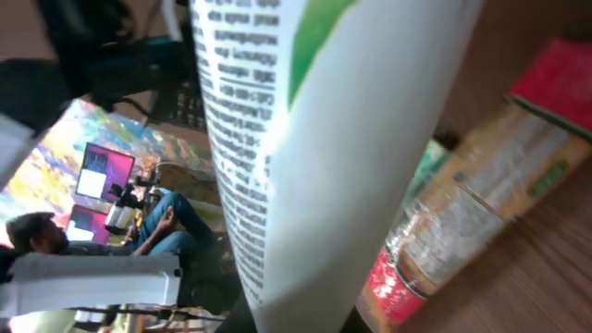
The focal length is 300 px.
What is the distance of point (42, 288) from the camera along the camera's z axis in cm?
37.1

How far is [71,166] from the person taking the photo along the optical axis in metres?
2.35

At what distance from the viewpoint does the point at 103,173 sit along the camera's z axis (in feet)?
7.71

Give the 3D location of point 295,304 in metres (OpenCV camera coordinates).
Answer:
(0.000, 0.028, 0.060)

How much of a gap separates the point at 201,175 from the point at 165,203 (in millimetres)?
766

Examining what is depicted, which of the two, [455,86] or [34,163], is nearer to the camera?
[455,86]

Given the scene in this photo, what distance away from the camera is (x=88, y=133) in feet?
7.74

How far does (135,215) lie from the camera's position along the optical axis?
2.11 m

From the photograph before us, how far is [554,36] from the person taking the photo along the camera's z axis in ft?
0.91

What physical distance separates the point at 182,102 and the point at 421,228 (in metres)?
0.43

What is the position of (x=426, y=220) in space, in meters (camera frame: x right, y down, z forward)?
(0.126, 0.052, 0.281)

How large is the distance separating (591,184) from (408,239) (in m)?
0.14

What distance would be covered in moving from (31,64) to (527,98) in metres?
0.46

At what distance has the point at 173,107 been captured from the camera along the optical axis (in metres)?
0.52

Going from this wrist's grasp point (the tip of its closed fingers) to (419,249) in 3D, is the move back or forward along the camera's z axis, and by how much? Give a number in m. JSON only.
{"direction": "forward", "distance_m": 0.184}

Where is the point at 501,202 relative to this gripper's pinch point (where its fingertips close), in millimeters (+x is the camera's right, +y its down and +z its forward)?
(167, -5, 144)

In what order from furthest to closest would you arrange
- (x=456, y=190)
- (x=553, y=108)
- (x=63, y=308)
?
(x=63, y=308)
(x=456, y=190)
(x=553, y=108)

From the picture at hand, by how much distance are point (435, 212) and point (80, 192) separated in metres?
2.73

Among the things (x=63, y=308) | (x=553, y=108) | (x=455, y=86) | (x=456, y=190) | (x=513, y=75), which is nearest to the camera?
(x=553, y=108)

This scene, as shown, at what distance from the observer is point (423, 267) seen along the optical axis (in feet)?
0.89

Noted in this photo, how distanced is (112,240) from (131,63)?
7.304 feet

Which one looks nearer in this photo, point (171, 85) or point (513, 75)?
point (513, 75)

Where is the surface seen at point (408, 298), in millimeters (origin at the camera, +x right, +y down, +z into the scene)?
(110, 127, 285)

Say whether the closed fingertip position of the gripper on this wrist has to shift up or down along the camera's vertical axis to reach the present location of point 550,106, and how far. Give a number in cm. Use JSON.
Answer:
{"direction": "up", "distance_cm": 7.9}

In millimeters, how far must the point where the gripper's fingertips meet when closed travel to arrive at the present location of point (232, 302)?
426

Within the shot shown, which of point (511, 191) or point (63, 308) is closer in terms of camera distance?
point (511, 191)

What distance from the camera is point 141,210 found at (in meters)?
2.09
